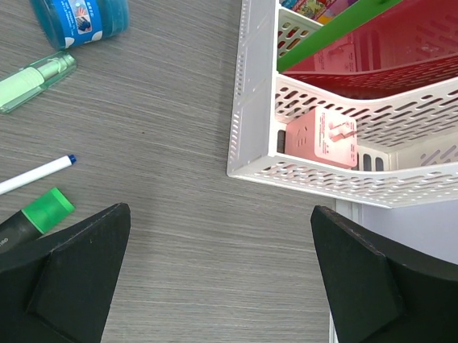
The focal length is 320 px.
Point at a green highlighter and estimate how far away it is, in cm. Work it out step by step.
Position in the image: (9, 92)
Edges: (24, 67), (37, 94)
Size in pixels = √((37 − 24)² + (94 − 67)²) = 30 px
True size ≈ 2.6 cm
Distance = focal length × true size / size in pixels = 320 × 2.6 / 30 = 27.7 cm
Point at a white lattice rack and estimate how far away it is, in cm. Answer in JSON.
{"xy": [419, 135], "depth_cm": 39.0}
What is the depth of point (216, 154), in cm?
35.5
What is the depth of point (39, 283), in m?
0.078
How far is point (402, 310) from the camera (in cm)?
7.3
